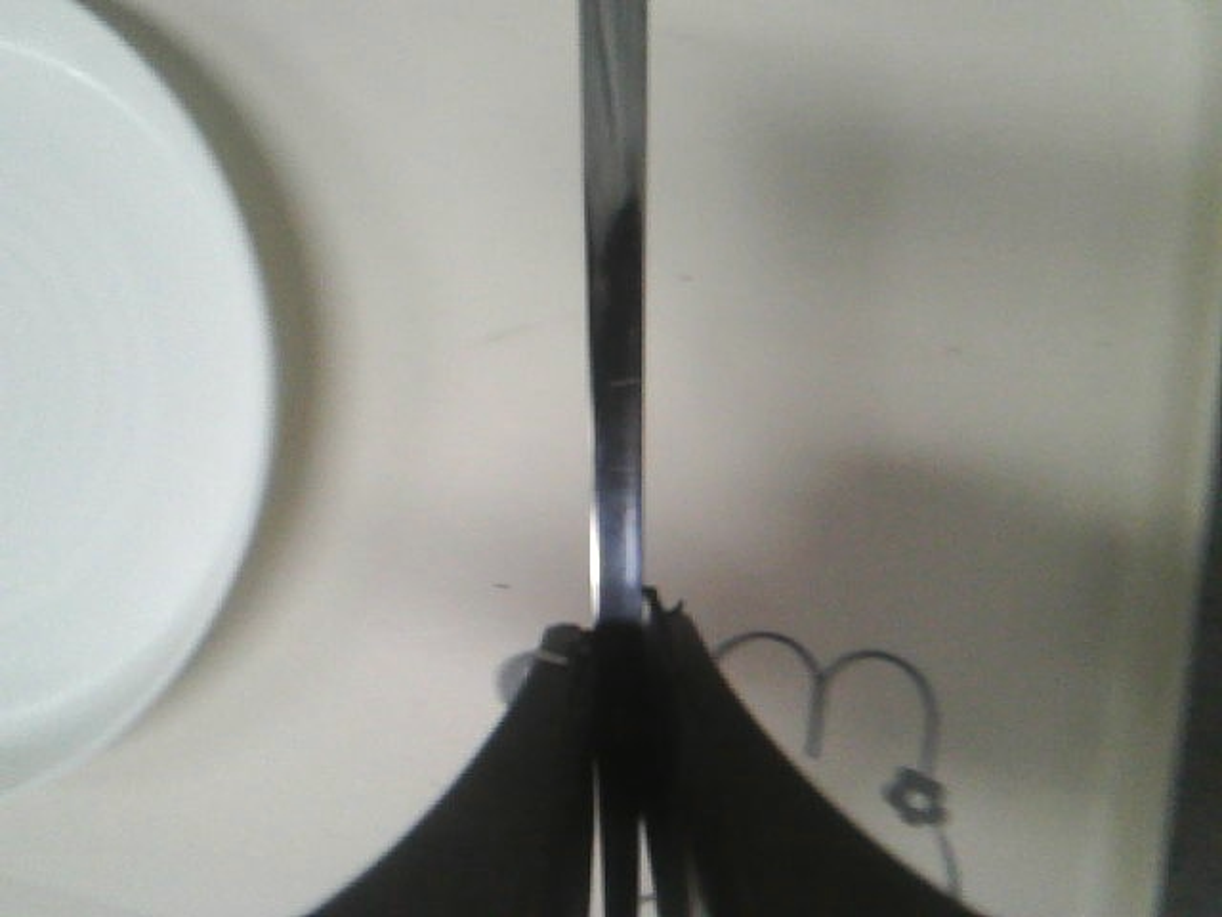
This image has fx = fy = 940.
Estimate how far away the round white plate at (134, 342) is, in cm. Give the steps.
Real size ≈ 13.6 cm
Edges: (136, 56), (136, 715)
Size in the image = 715 - 56 = 659 px
Depth = focal length · real size / size in the image = 940 · 13.6 / 659 = 19.4 cm
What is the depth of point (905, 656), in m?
0.190
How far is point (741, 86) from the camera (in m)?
0.196
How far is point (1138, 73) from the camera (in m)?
0.187
